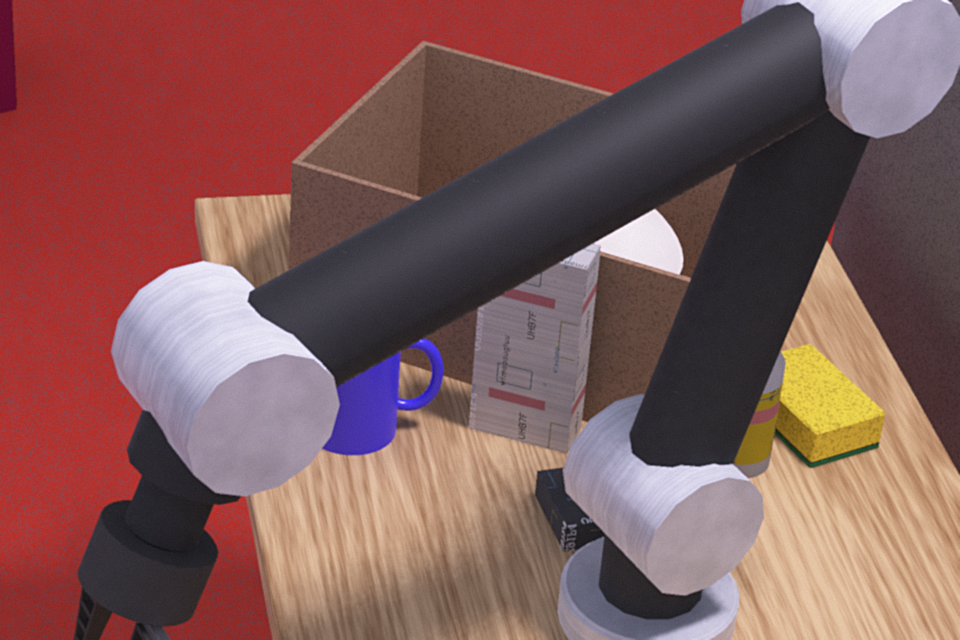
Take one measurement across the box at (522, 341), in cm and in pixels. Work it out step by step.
True size ≈ 9.5 cm
Endpoints: (476, 337), (589, 349)
Size in pixels = √((589 − 476)² + (349 − 337)²) = 114 px
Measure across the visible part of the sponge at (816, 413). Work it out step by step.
True size ≈ 8.2 cm
Endpoints: (787, 446), (848, 379)
Size in pixels = √((848 − 787)² + (446 − 379)²) = 91 px
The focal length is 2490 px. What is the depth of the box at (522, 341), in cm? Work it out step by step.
Depth = focal length × true size / size in pixels = 2490 × 9.5 / 114 = 207.5 cm
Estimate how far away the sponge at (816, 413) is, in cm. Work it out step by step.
Depth = focal length × true size / size in pixels = 2490 × 8.2 / 91 = 224.4 cm
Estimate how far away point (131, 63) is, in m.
4.099
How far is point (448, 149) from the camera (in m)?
2.381
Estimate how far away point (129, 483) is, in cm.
318.5
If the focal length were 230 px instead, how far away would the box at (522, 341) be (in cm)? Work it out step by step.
Depth = focal length × true size / size in pixels = 230 × 9.5 / 114 = 19.2 cm
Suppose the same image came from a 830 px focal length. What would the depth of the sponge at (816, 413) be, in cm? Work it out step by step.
Depth = focal length × true size / size in pixels = 830 × 8.2 / 91 = 74.8 cm
